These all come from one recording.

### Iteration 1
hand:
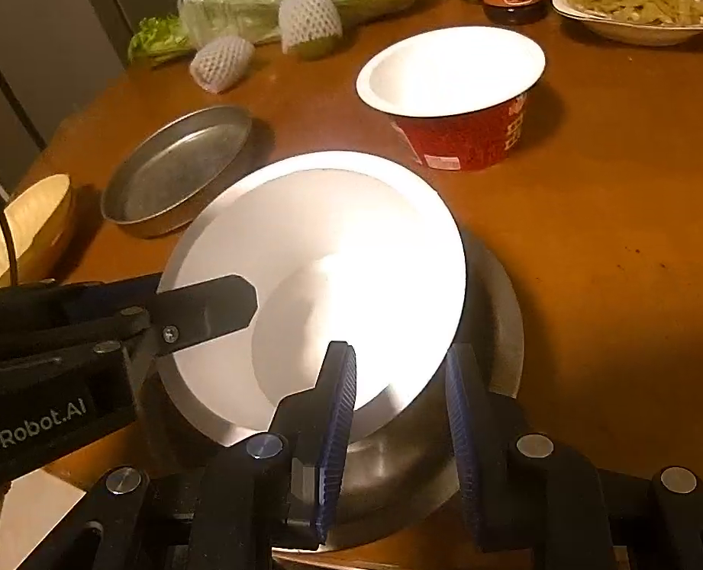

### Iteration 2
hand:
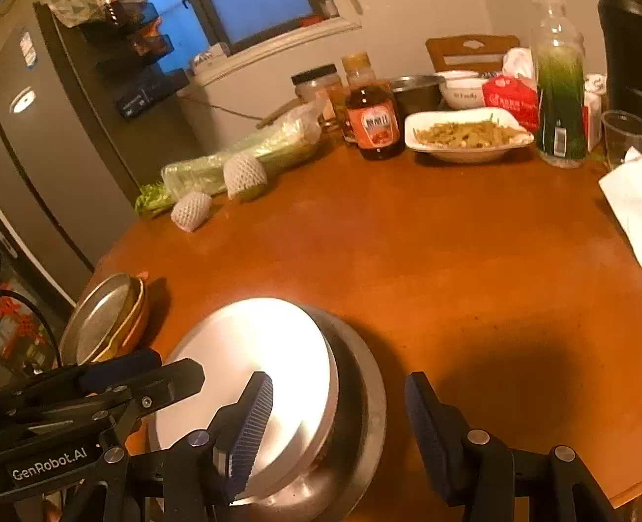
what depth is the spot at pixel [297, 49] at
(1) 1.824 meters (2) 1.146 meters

2

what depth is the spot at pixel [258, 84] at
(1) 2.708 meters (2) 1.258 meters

2

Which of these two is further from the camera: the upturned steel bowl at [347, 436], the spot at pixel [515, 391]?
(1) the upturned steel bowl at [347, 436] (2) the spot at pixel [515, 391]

2

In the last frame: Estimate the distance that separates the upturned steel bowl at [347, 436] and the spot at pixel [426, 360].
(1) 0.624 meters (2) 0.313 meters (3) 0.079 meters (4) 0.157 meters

3

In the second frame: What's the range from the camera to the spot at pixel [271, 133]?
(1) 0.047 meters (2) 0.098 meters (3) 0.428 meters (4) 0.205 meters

3

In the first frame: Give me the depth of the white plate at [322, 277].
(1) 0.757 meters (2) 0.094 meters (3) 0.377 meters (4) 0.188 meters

4

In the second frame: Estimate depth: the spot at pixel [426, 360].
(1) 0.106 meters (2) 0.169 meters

2

